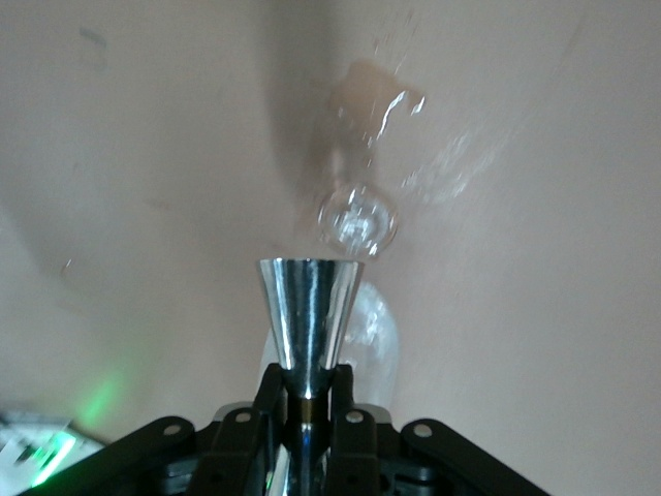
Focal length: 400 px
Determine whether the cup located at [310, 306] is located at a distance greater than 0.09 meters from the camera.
yes
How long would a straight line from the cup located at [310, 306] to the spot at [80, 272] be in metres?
0.415 meters
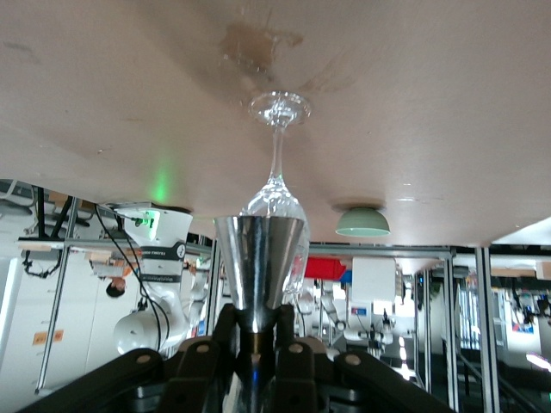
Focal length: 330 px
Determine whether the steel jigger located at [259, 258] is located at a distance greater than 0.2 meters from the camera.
no
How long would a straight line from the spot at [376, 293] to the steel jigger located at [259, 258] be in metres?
2.232 meters
